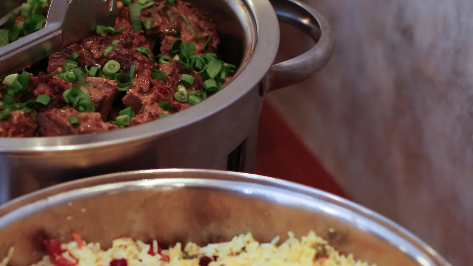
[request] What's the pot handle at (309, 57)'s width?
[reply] About 4.6 cm.
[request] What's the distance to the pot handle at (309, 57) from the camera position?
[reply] About 73.2 cm.
